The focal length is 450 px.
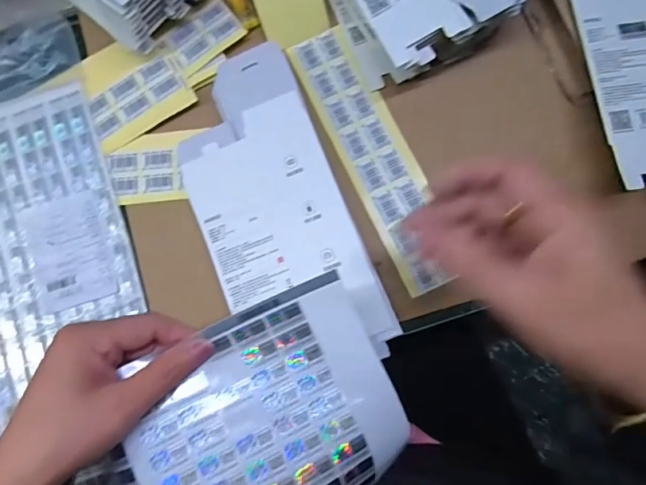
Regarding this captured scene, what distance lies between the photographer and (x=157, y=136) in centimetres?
41.2

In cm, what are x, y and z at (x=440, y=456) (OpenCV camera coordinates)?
(10.4, 19.3, 41.5)

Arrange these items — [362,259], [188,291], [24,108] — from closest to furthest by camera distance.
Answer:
[362,259] → [24,108] → [188,291]

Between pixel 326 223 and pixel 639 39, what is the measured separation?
307 millimetres

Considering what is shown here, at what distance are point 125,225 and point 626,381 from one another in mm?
382

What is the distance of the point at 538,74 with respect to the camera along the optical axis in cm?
43.3

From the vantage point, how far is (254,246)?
0.37m

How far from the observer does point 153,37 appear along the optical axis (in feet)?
1.37

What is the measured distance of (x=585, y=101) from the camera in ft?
1.36

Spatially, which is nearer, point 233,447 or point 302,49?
point 233,447

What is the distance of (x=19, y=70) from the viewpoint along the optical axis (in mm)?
414

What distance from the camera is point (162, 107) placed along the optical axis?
412mm

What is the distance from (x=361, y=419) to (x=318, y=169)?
0.645ft

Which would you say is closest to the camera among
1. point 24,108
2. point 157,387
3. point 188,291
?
point 157,387

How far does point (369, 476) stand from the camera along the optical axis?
0.30m

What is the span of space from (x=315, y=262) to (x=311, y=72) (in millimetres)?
187

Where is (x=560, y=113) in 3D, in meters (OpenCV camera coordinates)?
(0.206, -0.113, 0.415)

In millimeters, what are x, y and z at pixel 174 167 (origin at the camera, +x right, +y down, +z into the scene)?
(-139, -69, 409)

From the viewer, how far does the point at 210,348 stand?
290 mm

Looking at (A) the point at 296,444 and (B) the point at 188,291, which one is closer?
(A) the point at 296,444

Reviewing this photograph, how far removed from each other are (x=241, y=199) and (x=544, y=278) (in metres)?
0.24

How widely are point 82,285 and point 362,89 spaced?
0.32 meters
